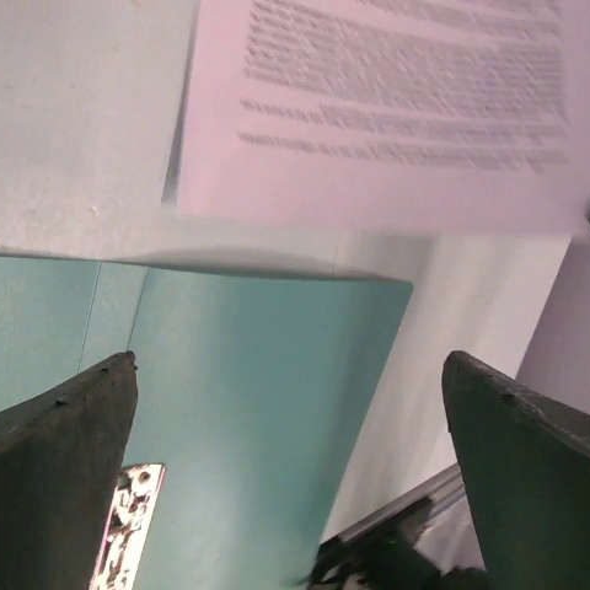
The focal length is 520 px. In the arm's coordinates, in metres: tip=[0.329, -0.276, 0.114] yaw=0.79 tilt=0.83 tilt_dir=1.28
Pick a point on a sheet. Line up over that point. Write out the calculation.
Sheet: pixel (406, 116)
Going straight down, the gripper lands at: (120, 262)
Error right in the image ≈ 0.167 m
Error up in the image ≈ 0.037 m
Image right, in the arm's axes = (cos(yaw), sin(yaw)) = (cos(0.79), sin(0.79)) = (0.704, 0.710)
Image up, in the arm's axes = (-sin(yaw), cos(yaw)) = (-0.710, 0.704)
Move = error right × image right + error up × image up = 0.167 × (0.704, 0.710) + 0.037 × (-0.710, 0.704) = (0.091, 0.145) m
Goal = tip + move = (0.329, -0.276) + (0.091, 0.145) = (0.420, -0.131) m
Length of the move = √(0.091² + 0.145²) = 0.171 m
Lined up before moving (within 0.02 m)? 0.171 ≥ 0.02, so no
